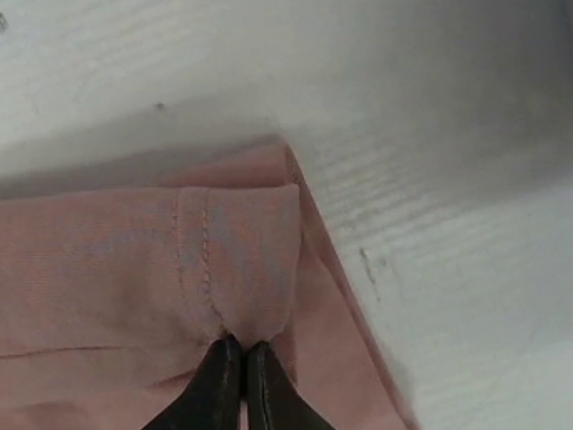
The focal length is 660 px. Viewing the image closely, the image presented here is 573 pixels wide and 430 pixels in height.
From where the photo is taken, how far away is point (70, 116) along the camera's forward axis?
6.19 inches

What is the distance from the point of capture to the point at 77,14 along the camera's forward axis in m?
0.15

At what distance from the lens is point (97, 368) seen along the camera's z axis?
173 millimetres

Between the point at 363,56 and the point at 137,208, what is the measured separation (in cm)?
6.4

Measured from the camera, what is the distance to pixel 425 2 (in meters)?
0.16

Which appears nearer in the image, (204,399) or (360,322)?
(204,399)

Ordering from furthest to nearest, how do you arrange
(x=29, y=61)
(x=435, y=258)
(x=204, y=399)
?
(x=435, y=258)
(x=29, y=61)
(x=204, y=399)

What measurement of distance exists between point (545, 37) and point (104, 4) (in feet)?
0.34

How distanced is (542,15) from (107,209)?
11.2cm

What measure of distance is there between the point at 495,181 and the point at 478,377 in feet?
0.20

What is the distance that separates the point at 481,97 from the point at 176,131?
7.5 cm

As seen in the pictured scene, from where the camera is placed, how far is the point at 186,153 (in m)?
0.16

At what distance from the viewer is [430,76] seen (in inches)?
6.38

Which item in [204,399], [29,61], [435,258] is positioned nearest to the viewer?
[204,399]

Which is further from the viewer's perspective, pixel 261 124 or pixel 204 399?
pixel 261 124

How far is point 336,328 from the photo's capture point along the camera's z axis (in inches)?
7.10

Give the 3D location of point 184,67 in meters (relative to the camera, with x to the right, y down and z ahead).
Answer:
(-0.024, -0.034, 0.156)

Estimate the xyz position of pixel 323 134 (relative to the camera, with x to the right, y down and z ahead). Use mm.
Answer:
(9, -19, 164)

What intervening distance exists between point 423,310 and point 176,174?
77 millimetres

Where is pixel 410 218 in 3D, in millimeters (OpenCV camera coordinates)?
(32, 1, 174)

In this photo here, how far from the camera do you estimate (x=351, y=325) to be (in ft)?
0.59

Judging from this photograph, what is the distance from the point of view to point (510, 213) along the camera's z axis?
0.577 ft
